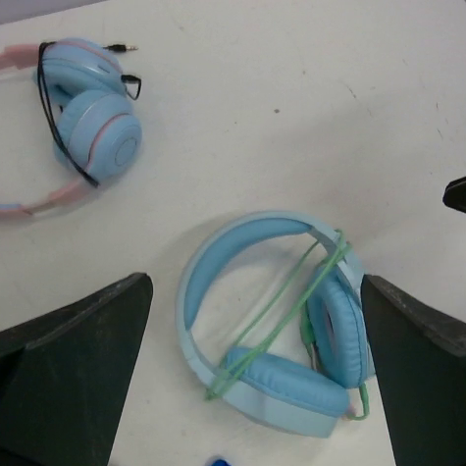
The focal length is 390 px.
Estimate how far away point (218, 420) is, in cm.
37.8
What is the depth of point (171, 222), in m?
0.418
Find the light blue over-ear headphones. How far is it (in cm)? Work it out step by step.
Position in the image: (100, 131)
Edges: (78, 38), (113, 175)
Apparent span = √((113 - 78)² + (175 - 38)²) = 141 px
True span ≈ 13.5 cm
Depth = focal length × true span / apparent span = 390 × 13.5 / 141 = 37.3 cm
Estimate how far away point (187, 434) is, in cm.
37.0
